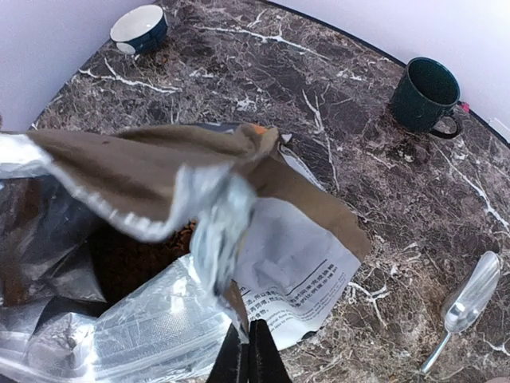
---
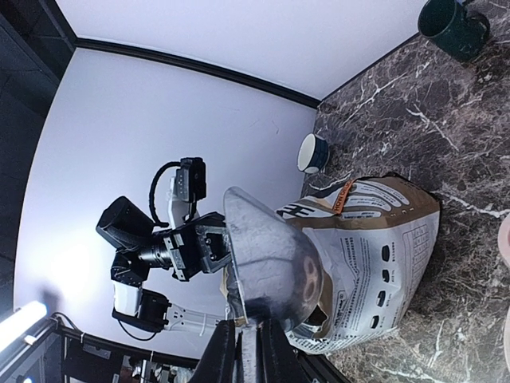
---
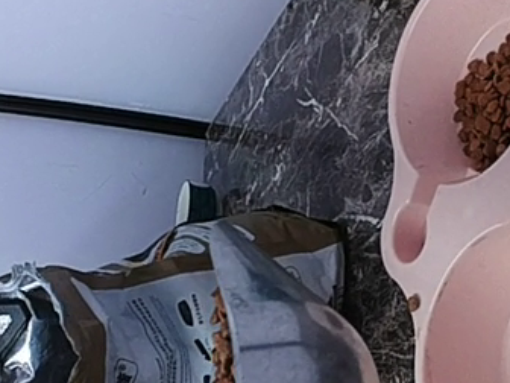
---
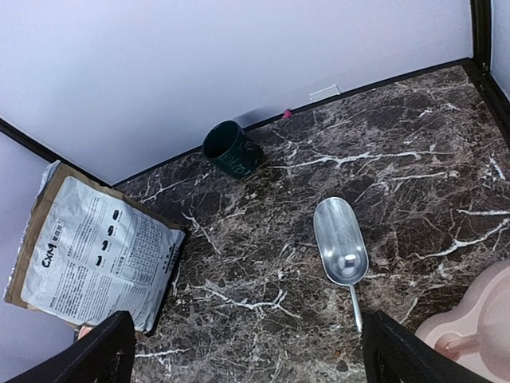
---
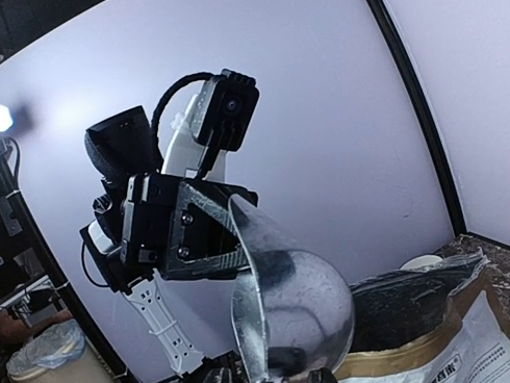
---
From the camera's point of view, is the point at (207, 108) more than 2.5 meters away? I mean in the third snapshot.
no
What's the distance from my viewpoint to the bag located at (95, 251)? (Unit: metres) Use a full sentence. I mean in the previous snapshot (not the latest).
The bag located at (95, 251) appears at a camera distance of 0.396 meters.
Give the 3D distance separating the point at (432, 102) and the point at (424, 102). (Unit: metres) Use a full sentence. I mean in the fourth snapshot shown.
Taking depth into account, the point at (432, 102) and the point at (424, 102) are 0.015 meters apart.
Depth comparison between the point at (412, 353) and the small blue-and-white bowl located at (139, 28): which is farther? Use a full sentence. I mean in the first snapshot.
Of the point at (412, 353) and the small blue-and-white bowl located at (139, 28), the one with the larger depth is the small blue-and-white bowl located at (139, 28).
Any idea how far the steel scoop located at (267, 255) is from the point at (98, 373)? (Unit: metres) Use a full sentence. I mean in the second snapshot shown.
The steel scoop located at (267, 255) and the point at (98, 373) sit about 1.125 meters from each other.
